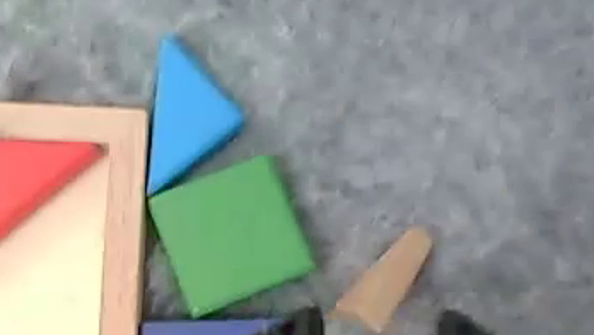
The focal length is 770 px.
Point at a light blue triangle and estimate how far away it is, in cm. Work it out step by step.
Position in the image: (195, 120)
Opposite edges: (152, 115), (241, 124)
Apparent span = √((241 - 152)² + (124 - 115)²) = 89 px
Physical span ≈ 2.5 cm
Distance = focal length × physical span / apparent span = 770 × 2.5 / 89 = 21.6 cm
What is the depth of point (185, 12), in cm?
22.9
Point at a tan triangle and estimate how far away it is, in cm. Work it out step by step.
Position in the image: (376, 294)
Opposite edges: (357, 319), (429, 235)
Apparent span = √((429 - 357)² + (319 - 235)²) = 111 px
Physical span ≈ 3.2 cm
Distance = focal length × physical span / apparent span = 770 × 3.2 / 111 = 22.2 cm
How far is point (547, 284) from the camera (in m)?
0.23
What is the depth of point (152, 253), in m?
0.21
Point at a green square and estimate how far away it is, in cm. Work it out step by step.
Position in the image: (229, 226)
Opposite edges: (170, 258), (292, 209)
Apparent span = √((292 - 170)² + (258 - 209)²) = 131 px
Physical span ≈ 3.5 cm
Distance = focal length × physical span / apparent span = 770 × 3.5 / 131 = 20.6 cm
